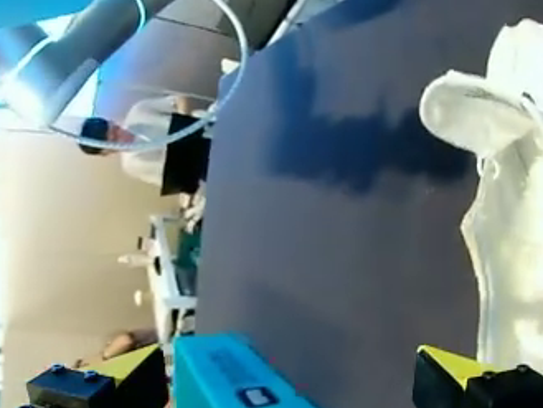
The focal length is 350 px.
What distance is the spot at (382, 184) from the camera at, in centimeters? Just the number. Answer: 39.7
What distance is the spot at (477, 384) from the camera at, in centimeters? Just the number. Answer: 6.4
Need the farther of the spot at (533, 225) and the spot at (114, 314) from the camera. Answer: spot at (114, 314)
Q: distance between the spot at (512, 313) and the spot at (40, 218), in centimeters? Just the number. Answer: 244.9
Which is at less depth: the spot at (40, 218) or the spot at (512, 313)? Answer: spot at (512, 313)
